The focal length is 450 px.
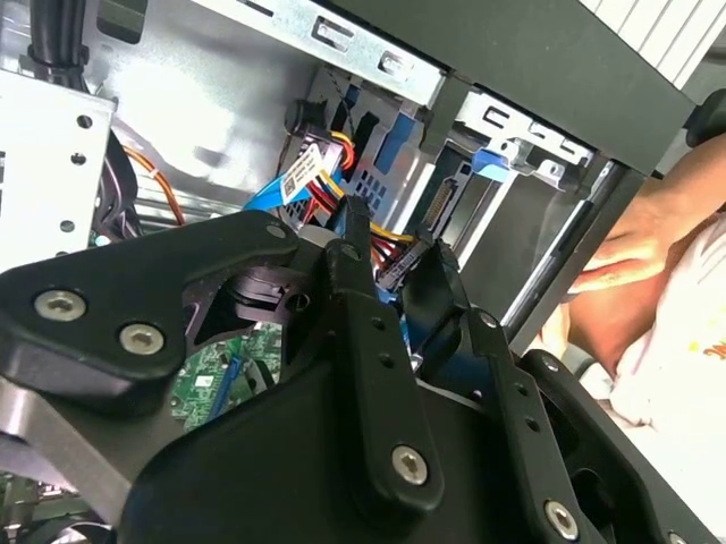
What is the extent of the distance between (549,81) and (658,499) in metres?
0.13

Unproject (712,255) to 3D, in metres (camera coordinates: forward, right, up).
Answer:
(0.604, 0.478, 0.020)

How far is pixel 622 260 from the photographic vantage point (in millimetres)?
454

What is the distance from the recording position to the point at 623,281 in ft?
1.51

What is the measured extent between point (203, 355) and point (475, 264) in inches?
8.81

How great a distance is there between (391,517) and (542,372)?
2.73 inches

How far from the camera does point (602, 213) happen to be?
0.21m

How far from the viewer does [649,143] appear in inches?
7.80

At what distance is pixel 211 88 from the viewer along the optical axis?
0.882ft

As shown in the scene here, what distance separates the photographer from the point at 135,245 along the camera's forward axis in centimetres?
8.3

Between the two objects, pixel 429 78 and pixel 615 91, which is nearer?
pixel 429 78

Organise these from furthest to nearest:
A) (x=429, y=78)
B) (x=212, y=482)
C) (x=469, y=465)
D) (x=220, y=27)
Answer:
(x=220, y=27), (x=429, y=78), (x=469, y=465), (x=212, y=482)

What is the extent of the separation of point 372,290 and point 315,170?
77 mm

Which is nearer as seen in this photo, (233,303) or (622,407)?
(233,303)

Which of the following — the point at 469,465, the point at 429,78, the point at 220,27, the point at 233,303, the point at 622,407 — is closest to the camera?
the point at 469,465

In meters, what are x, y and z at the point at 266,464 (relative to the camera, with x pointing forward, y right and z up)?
(0.061, -0.013, -0.027)

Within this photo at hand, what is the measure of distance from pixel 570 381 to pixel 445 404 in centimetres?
4.3

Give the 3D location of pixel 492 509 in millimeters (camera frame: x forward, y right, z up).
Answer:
(70, 21, -38)

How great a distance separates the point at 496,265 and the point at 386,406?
0.665 feet

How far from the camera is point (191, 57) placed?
25.6 cm

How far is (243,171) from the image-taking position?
0.31 m

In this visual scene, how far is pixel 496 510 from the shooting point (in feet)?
0.23

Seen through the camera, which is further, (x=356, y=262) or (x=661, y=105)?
(x=661, y=105)
